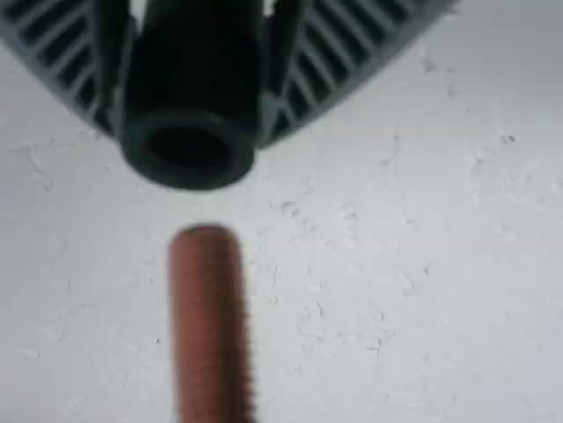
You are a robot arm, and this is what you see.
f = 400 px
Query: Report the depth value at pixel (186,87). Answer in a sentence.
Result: The depth is 0.070 meters.
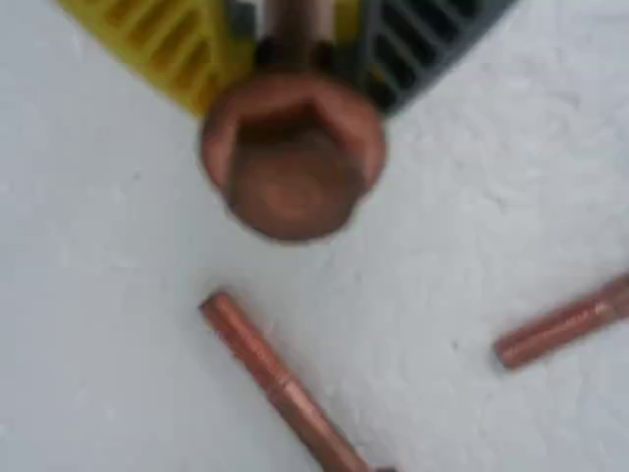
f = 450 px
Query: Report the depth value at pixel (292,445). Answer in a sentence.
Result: The depth is 0.200 meters.
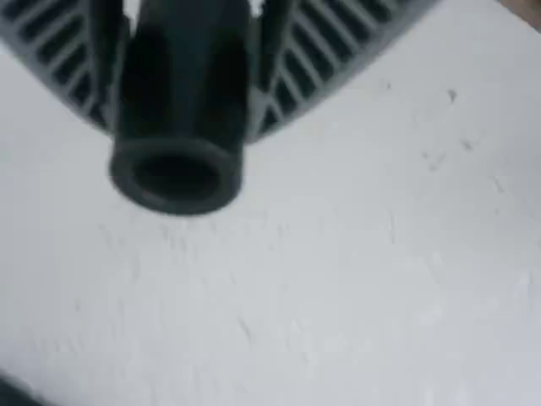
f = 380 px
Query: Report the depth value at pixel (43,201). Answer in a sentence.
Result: The depth is 0.231 meters.
